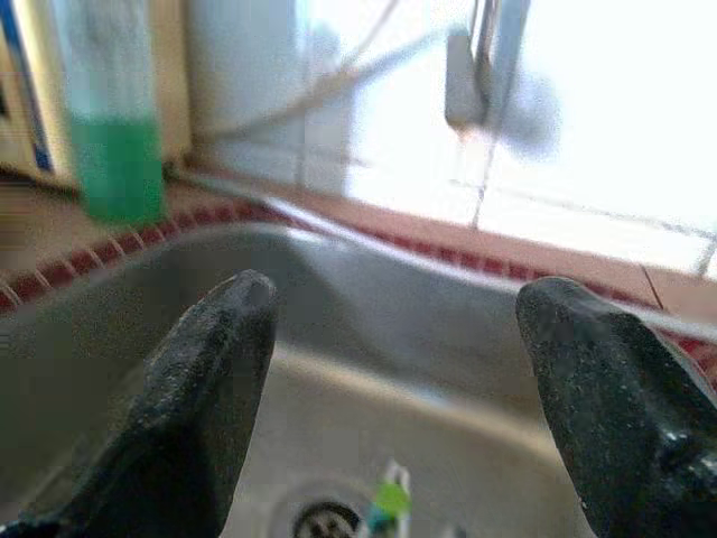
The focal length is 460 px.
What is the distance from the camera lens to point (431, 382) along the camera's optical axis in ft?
1.304

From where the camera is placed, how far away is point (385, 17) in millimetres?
388

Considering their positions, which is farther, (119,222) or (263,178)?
(263,178)

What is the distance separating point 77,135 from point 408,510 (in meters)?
0.361

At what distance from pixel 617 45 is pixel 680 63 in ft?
0.152

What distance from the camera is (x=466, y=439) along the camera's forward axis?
380 mm

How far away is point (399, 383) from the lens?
1.334 feet

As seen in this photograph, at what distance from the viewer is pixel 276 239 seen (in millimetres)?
400

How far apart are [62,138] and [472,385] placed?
0.381 meters

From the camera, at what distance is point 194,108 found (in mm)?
489

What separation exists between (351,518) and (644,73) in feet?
1.314

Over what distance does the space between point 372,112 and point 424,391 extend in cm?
26.3

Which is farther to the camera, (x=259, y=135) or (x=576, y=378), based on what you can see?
(x=259, y=135)

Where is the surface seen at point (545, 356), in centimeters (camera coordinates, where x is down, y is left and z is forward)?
(1.9, -3.7, 8.7)

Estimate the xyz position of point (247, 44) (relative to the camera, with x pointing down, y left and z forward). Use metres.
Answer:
(-0.218, 0.110, 0.445)

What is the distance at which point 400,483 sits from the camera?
0.343 meters

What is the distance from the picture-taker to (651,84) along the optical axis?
1.128ft

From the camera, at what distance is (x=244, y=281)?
93 millimetres

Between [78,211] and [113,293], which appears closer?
[113,293]

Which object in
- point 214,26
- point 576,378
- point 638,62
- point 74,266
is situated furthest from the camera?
point 214,26

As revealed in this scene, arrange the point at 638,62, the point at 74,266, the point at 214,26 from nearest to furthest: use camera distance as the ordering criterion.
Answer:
1. the point at 74,266
2. the point at 638,62
3. the point at 214,26

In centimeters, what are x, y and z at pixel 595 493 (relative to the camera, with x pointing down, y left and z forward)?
(3.6, -3.7, 6.9)

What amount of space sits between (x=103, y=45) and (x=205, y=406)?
0.320 m
